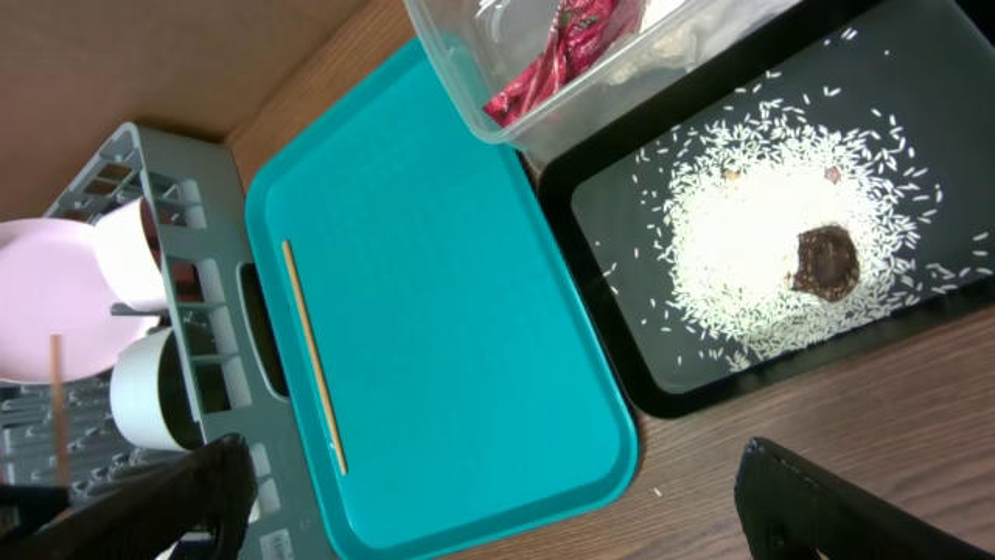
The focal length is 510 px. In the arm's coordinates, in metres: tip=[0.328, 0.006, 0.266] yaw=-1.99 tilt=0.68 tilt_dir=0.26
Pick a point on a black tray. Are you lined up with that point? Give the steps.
Black tray: pixel (921, 78)
Where the gripper would land if lowered straight down: (680, 361)
Offset right in the image ≈ 0.134 m
Offset up in the image ≈ 0.165 m
Image right, in the arm's axes = (cos(yaw), sin(yaw)) = (cos(-1.99), sin(-1.99)) = (-0.407, -0.913)
Image up, in the arm's axes = (-sin(yaw), cos(yaw)) = (0.913, -0.407)
Move = offset right * image right + offset up * image up = 0.134 * (-0.407, -0.913) + 0.165 * (0.913, -0.407) = (0.096, -0.189) m
New position = tip + move = (0.328, 0.006) + (0.096, -0.189) = (0.424, -0.183) m
Length of the move = sqrt(0.096^2 + (-0.189)^2) = 0.212 m
Lined up (within 0.02 m)? 0.212 >= 0.02, so no
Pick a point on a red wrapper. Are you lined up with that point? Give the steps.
Red wrapper: pixel (582, 44)
Where the gripper would land if lowered straight down: (680, 361)
Offset right in the image ≈ -0.047 m
Offset up in the image ≈ 0.202 m
Image right, in the arm's axes = (cos(yaw), sin(yaw)) = (cos(-1.99), sin(-1.99)) = (-0.407, -0.913)
Image up, in the arm's axes = (-sin(yaw), cos(yaw)) = (0.913, -0.407)
Move = offset right * image right + offset up * image up = -0.047 * (-0.407, -0.913) + 0.202 * (0.913, -0.407) = (0.204, -0.039) m
New position = tip + move = (0.328, 0.006) + (0.204, -0.039) = (0.532, -0.033) m
Length of the move = sqrt(0.204^2 + (-0.039)^2) = 0.208 m
Lined up (within 0.02 m)? 0.208 >= 0.02, so no
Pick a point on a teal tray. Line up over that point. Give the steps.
Teal tray: pixel (488, 430)
Where the gripper would land if lowered straight down: (680, 361)
Offset right in the image ≈ -0.145 m
Offset up in the image ≈ -0.060 m
Image right, in the arm's axes = (cos(yaw), sin(yaw)) = (cos(-1.99), sin(-1.99)) = (-0.407, -0.913)
Image up, in the arm's axes = (-sin(yaw), cos(yaw)) = (0.913, -0.407)
Move = offset right * image right + offset up * image up = -0.145 * (-0.407, -0.913) + (-0.060) * (0.913, -0.407) = (0.004, 0.157) m
New position = tip + move = (0.328, 0.006) + (0.004, 0.157) = (0.332, 0.163) m
Length of the move = sqrt(0.004^2 + 0.157^2) = 0.157 m
Lined up to begin with (within 0.02 m)? 0.157 >= 0.02, so no
